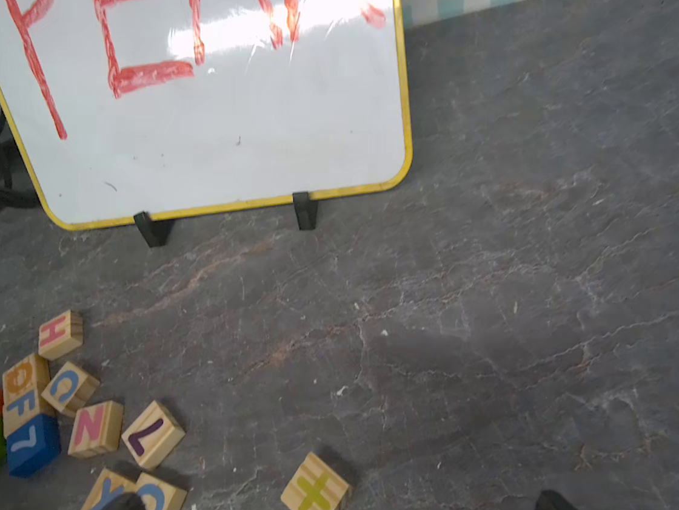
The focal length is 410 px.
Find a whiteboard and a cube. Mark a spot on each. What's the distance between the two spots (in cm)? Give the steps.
Whiteboard: pixel (245, 108), depth ≈ 32.6 cm
Cube: pixel (35, 442), depth ≈ 29.6 cm
Difference in the image plane ≈ 28.0 cm
Depth difference = 32.6 - 29.6 = 3.0 cm
Total distance = sqrt(difference in the image plane^2 + depth difference^2) = sqrt(28.0^2 + 3.0^2) = 28.2 cm
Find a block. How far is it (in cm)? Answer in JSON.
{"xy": [314, 492], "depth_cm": 22.9}
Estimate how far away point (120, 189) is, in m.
0.374
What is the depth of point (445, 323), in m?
0.276
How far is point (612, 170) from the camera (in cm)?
30.4
